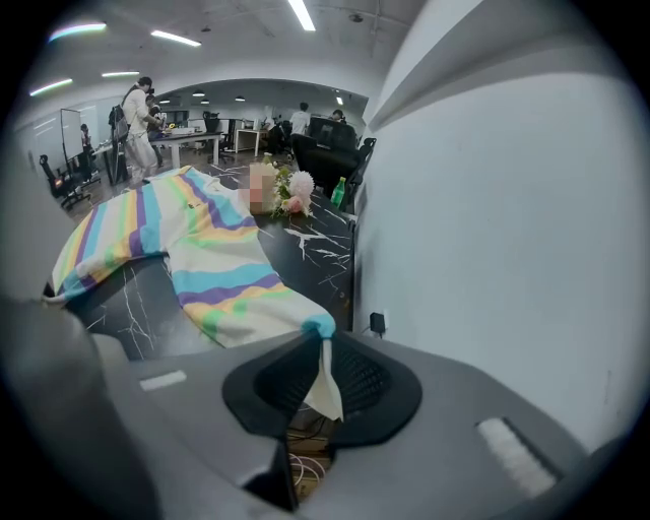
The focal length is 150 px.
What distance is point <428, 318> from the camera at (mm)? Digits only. 354
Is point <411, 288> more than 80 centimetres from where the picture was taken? no
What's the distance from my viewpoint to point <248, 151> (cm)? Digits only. 380.6
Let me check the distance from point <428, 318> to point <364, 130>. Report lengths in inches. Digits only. 183.1
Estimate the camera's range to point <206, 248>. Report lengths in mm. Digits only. 190
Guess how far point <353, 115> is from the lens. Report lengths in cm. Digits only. 332.6
